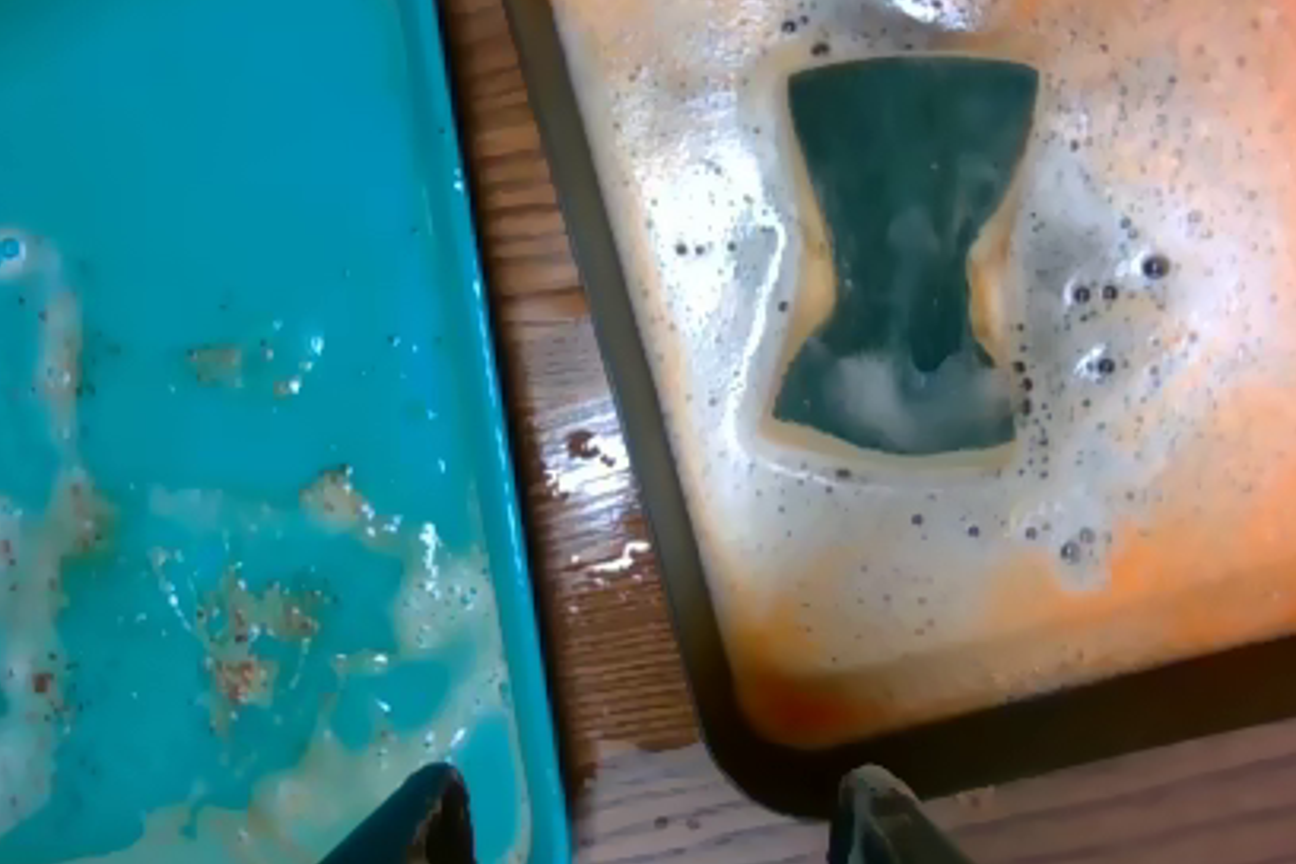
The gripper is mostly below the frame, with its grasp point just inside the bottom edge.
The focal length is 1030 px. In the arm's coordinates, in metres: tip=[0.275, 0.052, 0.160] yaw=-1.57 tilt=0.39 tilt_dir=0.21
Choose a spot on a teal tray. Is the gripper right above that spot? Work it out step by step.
Teal tray: at (55, 424)
Spot straight below the gripper: (704, 556)
Gap right in the image ≈ -0.176 m
Gap up in the image ≈ 0.032 m
Image right, in the arm's axes = (cos(yaw), sin(yaw)) = (cos(-1.57), sin(-1.57)) = (0.001, -1.000)
Image up, in the arm's axes = (-sin(yaw), cos(yaw)) = (1.000, 0.001)
Move = gap right · image right + gap up · image up = -0.176 · (0.001, -1.000) + 0.032 · (1.000, 0.001) = (0.032, 0.176) m
Target = tip + move = (0.275, 0.052) + (0.032, 0.176) = (0.307, 0.228) m
Length of the move = √(0.032² + 0.176²) = 0.179 m
Lined up (within 0.02 m)? 0.179 ≥ 0.02, so no
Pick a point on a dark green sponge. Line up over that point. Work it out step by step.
Dark green sponge: at (913, 255)
Spot straight below the gripper: (704, 556)
Gap right in the image ≈ 0.047 m
Gap up in the image ≈ 0.071 m
Image right, in the arm's axes = (cos(yaw), sin(yaw)) = (cos(-1.57), sin(-1.57)) = (0.001, -1.000)
Image up, in the arm's axes = (-sin(yaw), cos(yaw)) = (1.000, 0.001)
Move = gap right · image right + gap up · image up = 0.047 · (0.001, -1.000) + 0.071 · (1.000, 0.001) = (0.071, -0.047) m
Target = tip + move = (0.275, 0.052) + (0.071, -0.047) = (0.346, 0.005) m
Length of the move = √(0.071² + (-0.047)²) = 0.085 m
Lined up already (within 0.02 m)? 0.085 ≥ 0.02, so no
